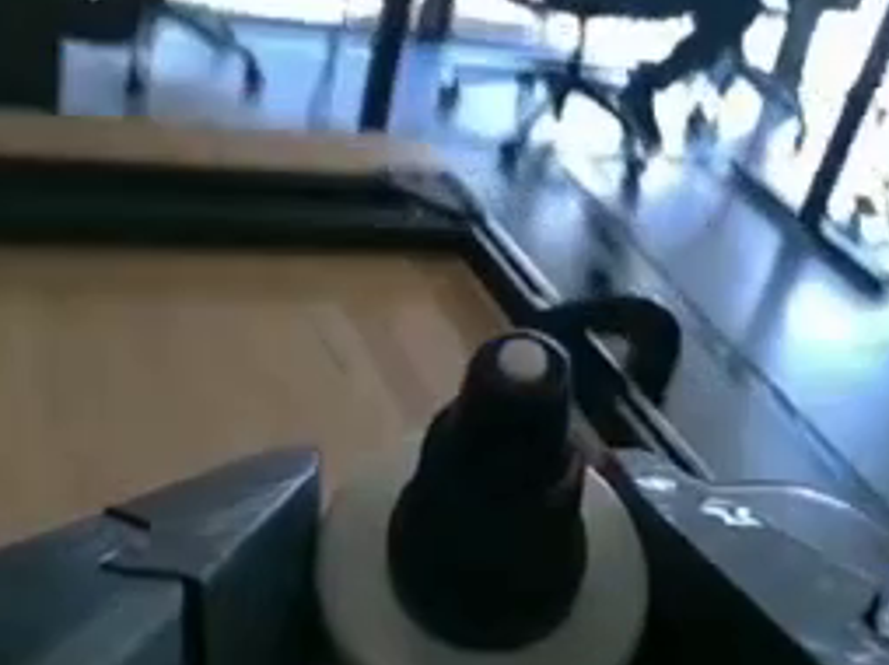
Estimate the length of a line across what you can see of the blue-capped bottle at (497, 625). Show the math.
Physical size ≈ 2.5 cm
Opposite edges: (320, 615), (638, 633)
Size in pixels = √((638 - 320)² + (633 - 615)²) = 319 px
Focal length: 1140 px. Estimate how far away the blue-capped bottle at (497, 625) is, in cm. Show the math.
Distance = focal length · physical size / size in pixels = 1140 · 2.5 / 319 = 8.9 cm
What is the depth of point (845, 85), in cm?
319.9
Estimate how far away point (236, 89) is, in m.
3.156
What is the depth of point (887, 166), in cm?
374.7
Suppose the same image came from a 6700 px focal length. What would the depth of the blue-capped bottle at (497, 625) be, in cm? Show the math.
Distance = focal length · physical size / size in pixels = 6700 · 2.5 / 319 = 52.5 cm
